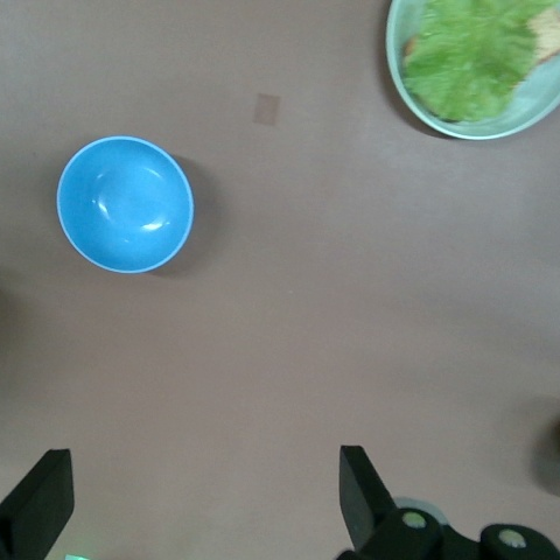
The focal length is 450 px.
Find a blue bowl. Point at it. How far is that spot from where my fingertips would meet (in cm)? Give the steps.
Where the fingertips would meet: at (208, 456), depth: about 16.4 cm
Blue bowl: at (125, 203), depth: about 49.4 cm
Forward = object depth - fingertip depth = 49.4 - 16.4 = 33.0 cm
Right of the fingertips: about -11.2 cm
Down from the fingertips: about -15.1 cm
Straight-line distance = sqrt(forward^2 + right^2 + down^2) = sqrt(33.0^2 + (-11.2)^2 + (-15.1)^2) = 38.0 cm
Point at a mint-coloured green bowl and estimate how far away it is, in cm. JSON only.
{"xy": [553, 78], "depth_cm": 45.2}
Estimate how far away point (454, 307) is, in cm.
53.2
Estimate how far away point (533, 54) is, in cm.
41.7
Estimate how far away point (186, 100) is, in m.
0.473
